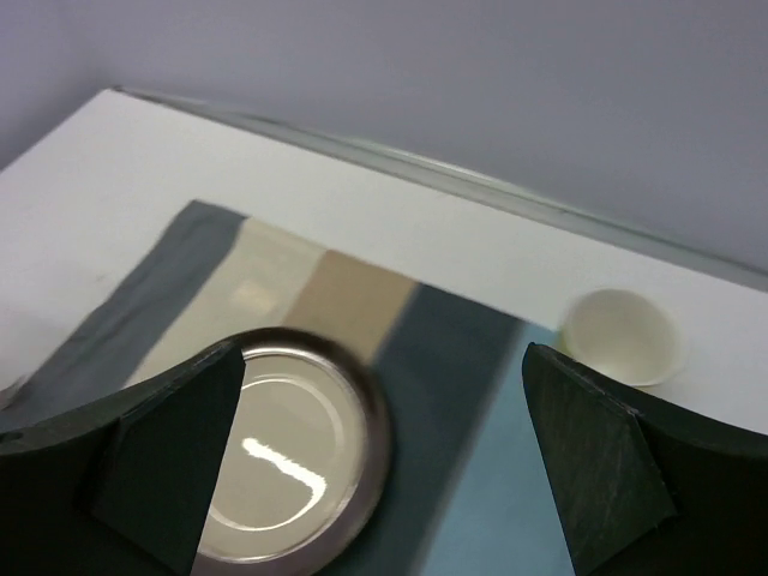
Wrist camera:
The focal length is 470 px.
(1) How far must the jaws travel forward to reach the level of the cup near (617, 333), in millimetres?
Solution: 131 mm.
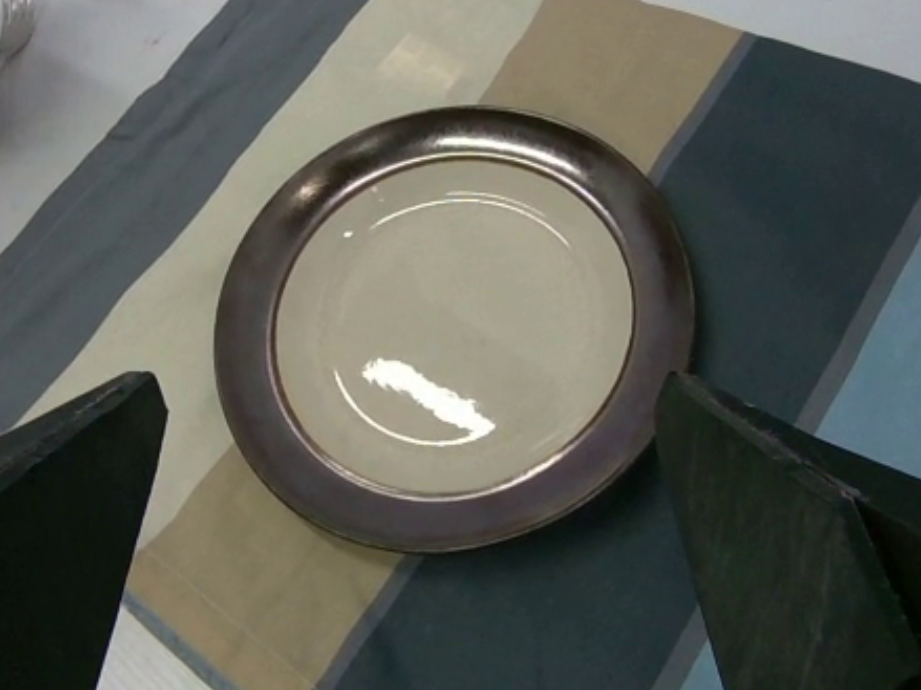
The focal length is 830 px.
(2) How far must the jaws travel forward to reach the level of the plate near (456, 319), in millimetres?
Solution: 160 mm.
